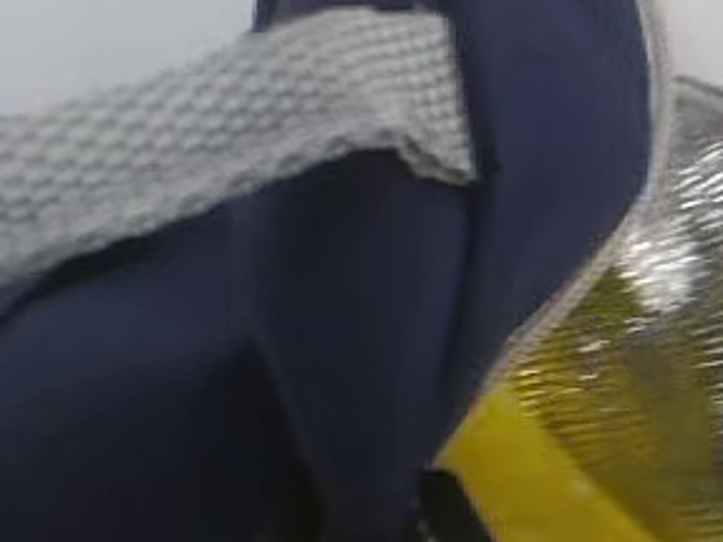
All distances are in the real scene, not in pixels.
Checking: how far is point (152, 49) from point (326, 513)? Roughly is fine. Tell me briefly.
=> Somewhere around 31 centimeters.
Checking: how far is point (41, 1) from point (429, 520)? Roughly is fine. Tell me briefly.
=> Somewhere around 31 centimeters.
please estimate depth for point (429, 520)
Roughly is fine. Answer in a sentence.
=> Its depth is about 10 centimeters.
